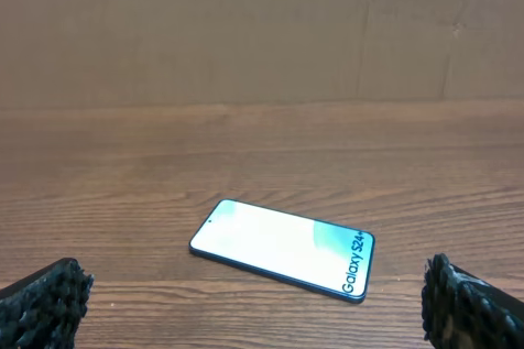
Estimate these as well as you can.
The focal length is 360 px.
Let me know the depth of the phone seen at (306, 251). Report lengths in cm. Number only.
31.4
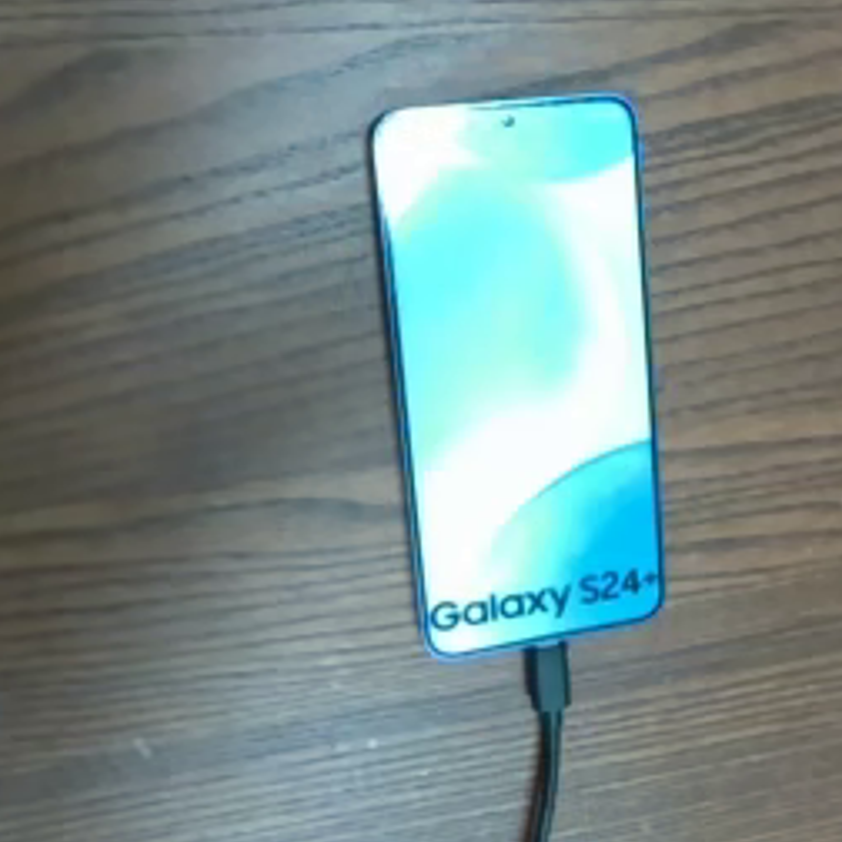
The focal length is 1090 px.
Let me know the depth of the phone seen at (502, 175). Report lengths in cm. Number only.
30.0
